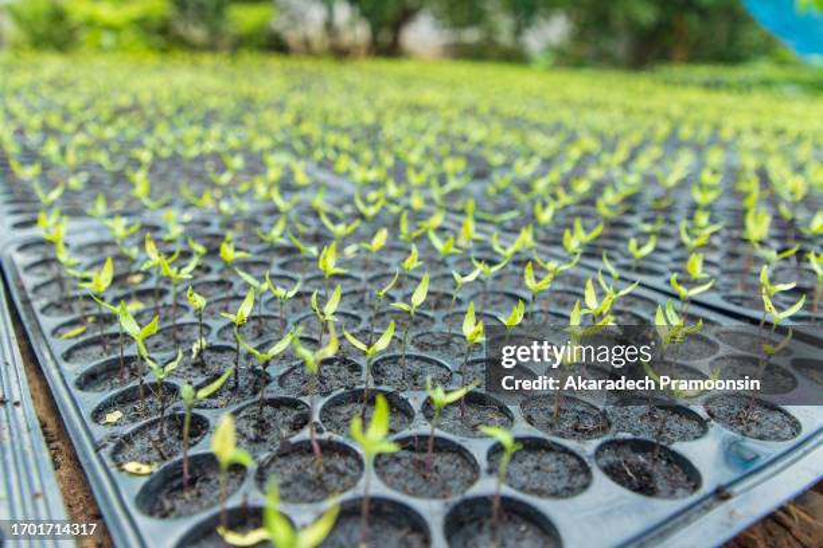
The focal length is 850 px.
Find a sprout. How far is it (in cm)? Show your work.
Location: (371, 450)
Opposite edges: (362, 544), (378, 394)
Apparent size = √((378 - 362)² + (544 - 394)²) = 151 px
True size ≈ 4.5 cm
Depth = focal length × true size / apparent size = 850 × 4.5 / 151 = 25.3 cm
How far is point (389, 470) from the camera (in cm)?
30.5
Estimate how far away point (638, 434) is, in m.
0.332
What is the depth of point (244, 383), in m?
0.358
